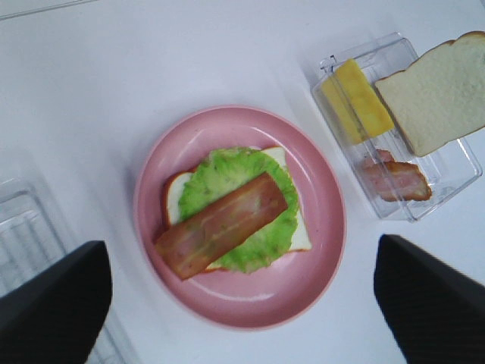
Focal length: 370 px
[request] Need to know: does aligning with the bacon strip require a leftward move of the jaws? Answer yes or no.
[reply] Yes.
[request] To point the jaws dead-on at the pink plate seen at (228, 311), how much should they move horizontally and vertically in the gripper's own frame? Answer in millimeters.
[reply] Left 9 mm; down 169 mm.
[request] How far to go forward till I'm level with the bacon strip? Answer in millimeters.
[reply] 188 mm.
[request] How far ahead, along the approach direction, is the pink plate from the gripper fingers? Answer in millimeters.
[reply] 166 mm.
